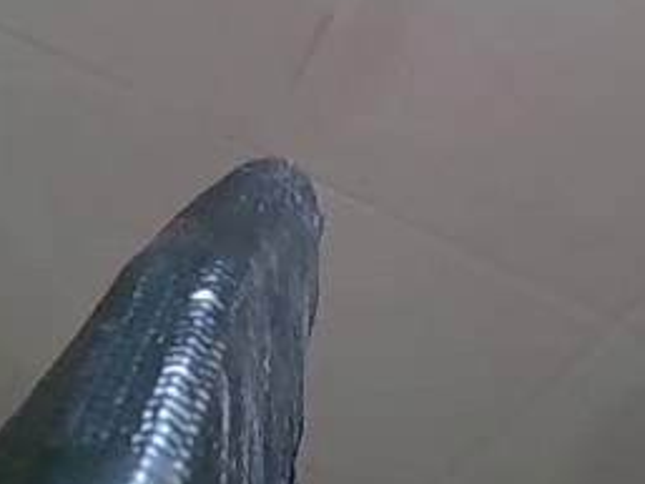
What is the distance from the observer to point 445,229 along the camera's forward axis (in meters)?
0.482

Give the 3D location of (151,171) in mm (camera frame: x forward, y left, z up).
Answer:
(513, 82, 36)

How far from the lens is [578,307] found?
0.496m

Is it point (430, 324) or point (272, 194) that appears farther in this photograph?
point (430, 324)

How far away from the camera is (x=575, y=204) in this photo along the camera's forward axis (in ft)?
1.463

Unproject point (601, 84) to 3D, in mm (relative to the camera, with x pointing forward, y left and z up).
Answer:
(393, -111, 63)

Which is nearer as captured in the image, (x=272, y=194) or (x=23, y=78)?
(x=272, y=194)

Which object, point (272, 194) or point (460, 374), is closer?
point (272, 194)

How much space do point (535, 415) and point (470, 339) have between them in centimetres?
7.1

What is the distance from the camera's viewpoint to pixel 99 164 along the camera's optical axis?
0.521 meters

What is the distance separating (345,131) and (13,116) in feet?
0.557

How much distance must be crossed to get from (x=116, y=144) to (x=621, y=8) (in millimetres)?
256

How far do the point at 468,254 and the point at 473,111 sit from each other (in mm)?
92

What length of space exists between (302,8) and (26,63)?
0.147 m

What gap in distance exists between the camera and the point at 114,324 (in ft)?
0.231

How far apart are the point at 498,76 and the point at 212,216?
33.8 centimetres

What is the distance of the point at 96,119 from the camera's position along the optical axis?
497 mm

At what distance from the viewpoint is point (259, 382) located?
77 mm

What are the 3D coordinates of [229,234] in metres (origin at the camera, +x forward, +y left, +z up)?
(0.080, 0.007, 0.001)

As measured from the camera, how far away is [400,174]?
0.463 meters

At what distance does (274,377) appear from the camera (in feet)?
0.268
